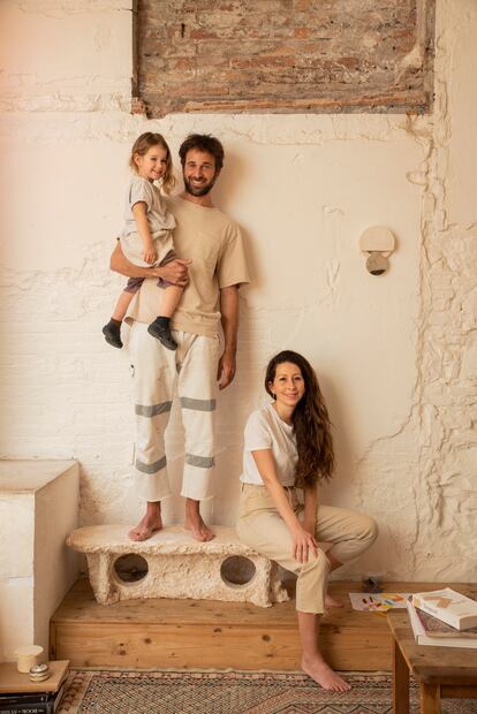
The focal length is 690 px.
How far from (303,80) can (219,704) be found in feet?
8.64

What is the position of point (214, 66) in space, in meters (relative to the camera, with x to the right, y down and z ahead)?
(-0.11, -1.34, 3.17)

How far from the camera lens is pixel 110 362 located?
3.15 m

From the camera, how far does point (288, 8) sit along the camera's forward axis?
316 cm

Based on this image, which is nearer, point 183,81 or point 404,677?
point 404,677

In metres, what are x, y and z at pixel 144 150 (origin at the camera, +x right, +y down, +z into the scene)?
(-0.38, -0.84, 2.79)

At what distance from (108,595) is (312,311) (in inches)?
59.4

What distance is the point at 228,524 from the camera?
125 inches

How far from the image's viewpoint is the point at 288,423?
2.86 m

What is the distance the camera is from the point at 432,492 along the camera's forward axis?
3.14 meters

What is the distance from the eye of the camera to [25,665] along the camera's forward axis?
2426 mm

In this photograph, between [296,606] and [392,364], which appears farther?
[392,364]

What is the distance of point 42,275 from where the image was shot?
3148mm

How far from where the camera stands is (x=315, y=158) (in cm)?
312

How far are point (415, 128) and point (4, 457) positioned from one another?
7.87 ft

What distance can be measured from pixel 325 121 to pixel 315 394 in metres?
1.24

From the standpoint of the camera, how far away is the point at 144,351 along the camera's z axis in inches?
114

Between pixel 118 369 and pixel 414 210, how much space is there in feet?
5.00

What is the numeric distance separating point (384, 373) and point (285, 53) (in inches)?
60.7

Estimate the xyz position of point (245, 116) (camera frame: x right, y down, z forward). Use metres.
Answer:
(0.03, -1.09, 3.13)
